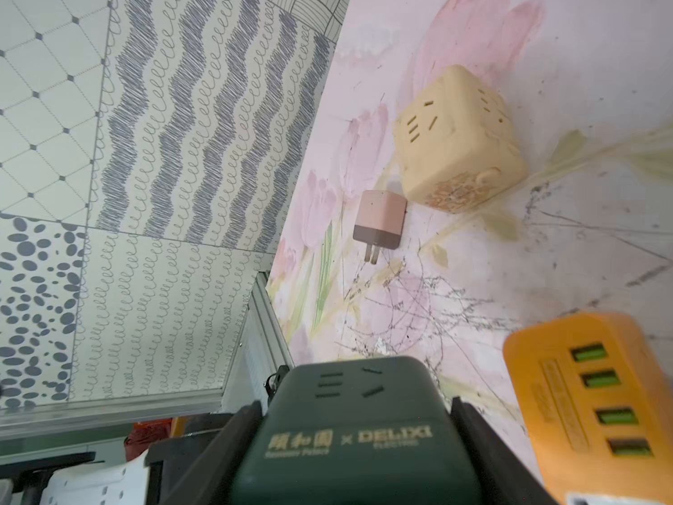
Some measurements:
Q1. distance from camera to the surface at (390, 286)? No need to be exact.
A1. About 27 centimetres.

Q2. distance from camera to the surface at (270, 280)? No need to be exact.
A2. About 53 centimetres.

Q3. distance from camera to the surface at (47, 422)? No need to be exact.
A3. About 53 centimetres.

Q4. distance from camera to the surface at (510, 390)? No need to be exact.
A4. About 17 centimetres.

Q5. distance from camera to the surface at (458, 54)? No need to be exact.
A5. About 23 centimetres.

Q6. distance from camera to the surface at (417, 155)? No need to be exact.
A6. About 18 centimetres.

